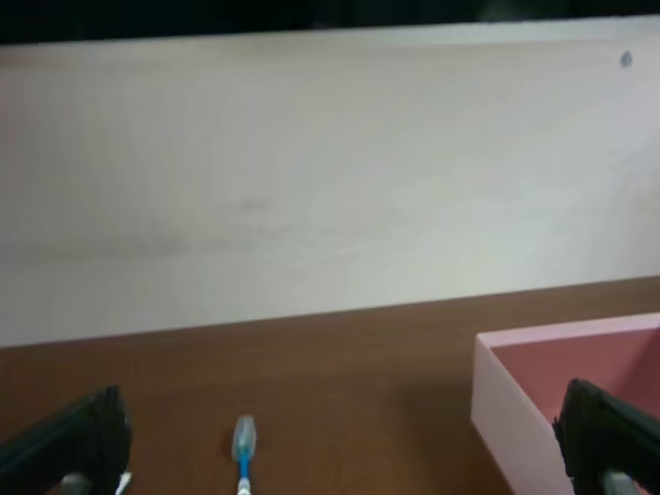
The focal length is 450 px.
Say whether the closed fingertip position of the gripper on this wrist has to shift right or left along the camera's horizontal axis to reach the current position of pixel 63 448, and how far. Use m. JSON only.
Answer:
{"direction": "left", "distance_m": 0.047}

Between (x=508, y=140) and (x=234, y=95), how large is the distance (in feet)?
1.232

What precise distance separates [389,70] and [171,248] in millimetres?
373

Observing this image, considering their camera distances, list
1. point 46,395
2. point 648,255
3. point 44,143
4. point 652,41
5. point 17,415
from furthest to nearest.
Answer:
point 648,255 → point 652,41 → point 44,143 → point 46,395 → point 17,415

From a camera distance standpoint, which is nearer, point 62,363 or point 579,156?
point 62,363

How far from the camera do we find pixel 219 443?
421 mm

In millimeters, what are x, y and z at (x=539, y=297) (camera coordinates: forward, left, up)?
(668, -320, -77)

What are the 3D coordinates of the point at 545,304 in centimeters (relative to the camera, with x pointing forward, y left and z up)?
(64.2, -31.6, -8.4)

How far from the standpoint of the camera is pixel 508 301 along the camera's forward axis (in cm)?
66.0

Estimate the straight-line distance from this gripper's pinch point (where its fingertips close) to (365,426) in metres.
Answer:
0.361

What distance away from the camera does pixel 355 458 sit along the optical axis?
390mm

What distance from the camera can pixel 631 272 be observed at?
2.313ft

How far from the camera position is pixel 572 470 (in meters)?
0.088

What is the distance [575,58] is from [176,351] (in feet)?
2.180

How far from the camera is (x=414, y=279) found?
0.668 metres

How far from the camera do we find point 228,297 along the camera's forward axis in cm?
64.4

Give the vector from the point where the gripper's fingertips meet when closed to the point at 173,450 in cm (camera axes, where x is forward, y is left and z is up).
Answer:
(32.1, 14.7, -15.4)

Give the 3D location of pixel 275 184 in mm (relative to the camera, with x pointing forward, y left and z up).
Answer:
(602, 72, 84)

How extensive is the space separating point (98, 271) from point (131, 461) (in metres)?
0.291

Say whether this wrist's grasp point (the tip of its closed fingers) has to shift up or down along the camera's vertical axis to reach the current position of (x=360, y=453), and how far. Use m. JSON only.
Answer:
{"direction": "down", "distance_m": 0.150}

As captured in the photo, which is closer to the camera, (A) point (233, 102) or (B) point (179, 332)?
(A) point (233, 102)

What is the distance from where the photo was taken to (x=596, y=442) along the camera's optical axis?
0.080m

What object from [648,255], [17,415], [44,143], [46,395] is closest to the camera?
[17,415]

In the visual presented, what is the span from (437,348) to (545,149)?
32.7cm

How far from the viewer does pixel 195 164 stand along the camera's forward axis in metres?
0.581

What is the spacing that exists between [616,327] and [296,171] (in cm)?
40.9

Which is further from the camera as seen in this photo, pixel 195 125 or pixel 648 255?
pixel 648 255
